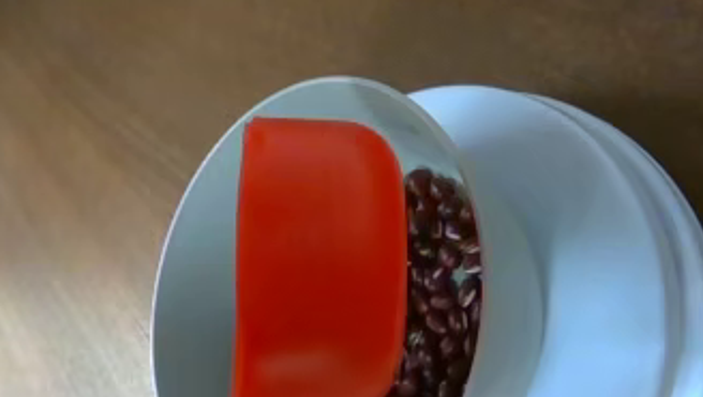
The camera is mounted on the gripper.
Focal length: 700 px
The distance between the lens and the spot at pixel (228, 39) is 380 millimetres.
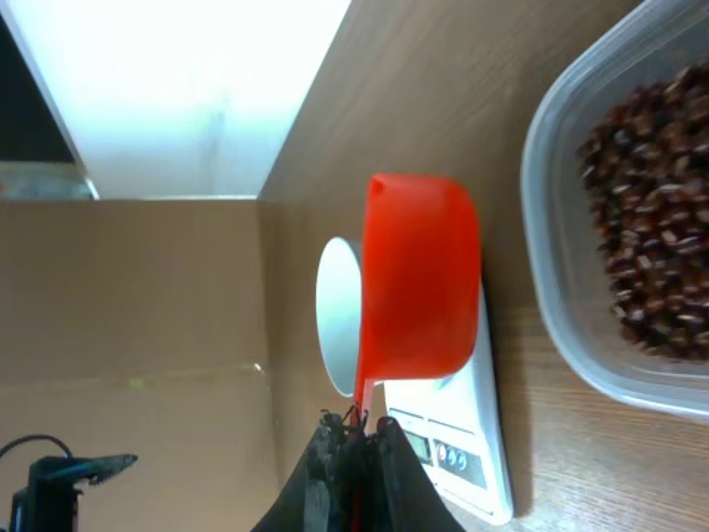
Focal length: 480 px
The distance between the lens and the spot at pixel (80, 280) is 1067 millimetres.
